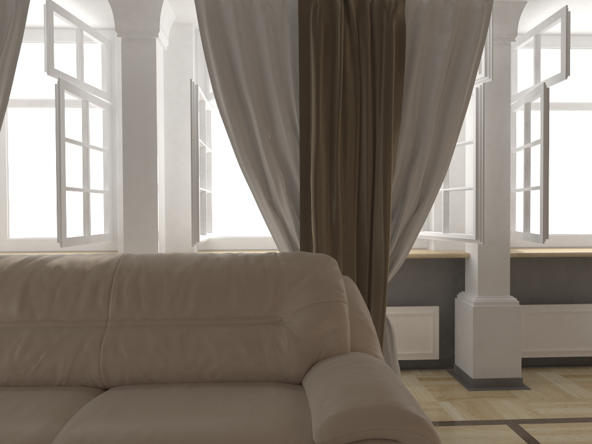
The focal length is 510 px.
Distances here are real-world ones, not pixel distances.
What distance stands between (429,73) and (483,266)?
1209 mm

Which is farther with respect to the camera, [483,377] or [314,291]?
[483,377]

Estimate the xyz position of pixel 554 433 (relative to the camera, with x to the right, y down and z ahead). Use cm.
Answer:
(123, 101, 245)

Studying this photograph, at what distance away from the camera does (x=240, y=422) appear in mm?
1448

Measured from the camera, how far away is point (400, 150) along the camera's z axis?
270cm

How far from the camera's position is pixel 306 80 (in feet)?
8.59

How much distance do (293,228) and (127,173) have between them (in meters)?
1.07

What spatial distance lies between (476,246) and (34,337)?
243 centimetres

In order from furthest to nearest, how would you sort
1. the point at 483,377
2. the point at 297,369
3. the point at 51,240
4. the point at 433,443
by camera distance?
the point at 51,240
the point at 483,377
the point at 297,369
the point at 433,443

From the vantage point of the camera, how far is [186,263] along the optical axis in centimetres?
204

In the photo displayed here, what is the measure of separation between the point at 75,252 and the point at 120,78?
1.19 meters

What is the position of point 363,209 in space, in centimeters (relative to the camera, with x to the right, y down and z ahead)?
(35, -6, 266)

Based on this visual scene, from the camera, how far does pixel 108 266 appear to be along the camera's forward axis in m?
2.00

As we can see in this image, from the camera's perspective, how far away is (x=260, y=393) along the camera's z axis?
1678mm

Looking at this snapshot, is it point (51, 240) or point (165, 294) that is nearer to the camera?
point (165, 294)

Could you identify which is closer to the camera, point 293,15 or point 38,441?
point 38,441

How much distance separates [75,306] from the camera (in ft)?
6.21

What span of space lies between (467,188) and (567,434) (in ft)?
4.45

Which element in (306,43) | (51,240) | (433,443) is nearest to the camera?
(433,443)

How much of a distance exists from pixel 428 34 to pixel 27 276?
2239mm

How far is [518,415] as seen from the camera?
8.77 feet

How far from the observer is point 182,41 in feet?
11.0

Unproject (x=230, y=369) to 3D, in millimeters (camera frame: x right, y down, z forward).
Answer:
(-231, 524, 1819)
